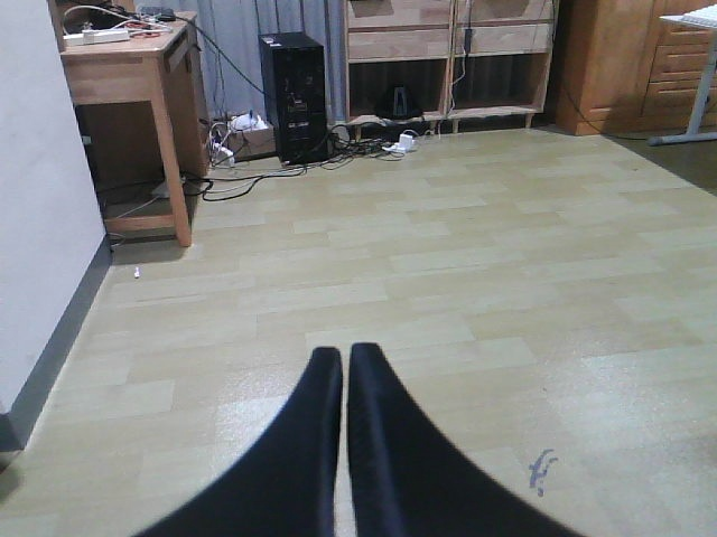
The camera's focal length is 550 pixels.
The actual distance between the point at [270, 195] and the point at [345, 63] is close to 1.0m.
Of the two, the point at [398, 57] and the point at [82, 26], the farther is the point at [398, 57].
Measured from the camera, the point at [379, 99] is 3.4m away.
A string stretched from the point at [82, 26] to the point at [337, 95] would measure 1.7m.
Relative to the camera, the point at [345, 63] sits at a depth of 3.1m.
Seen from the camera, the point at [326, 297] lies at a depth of 1.8m.
